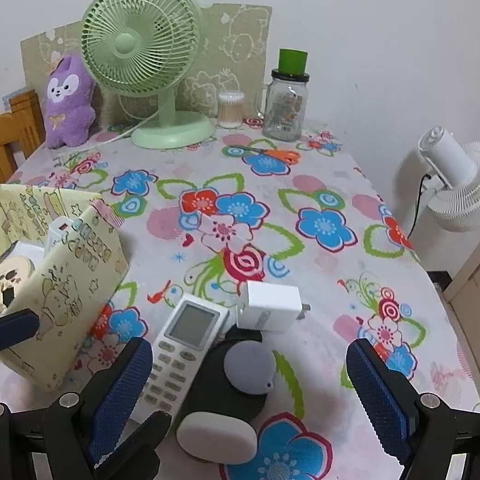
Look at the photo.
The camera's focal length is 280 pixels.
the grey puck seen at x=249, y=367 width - 4 cm
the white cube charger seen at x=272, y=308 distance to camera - 22 cm
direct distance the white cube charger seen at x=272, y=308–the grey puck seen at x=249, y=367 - 5 cm
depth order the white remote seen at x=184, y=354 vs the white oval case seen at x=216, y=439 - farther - the white remote
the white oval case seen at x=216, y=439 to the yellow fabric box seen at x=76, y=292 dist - 15 cm
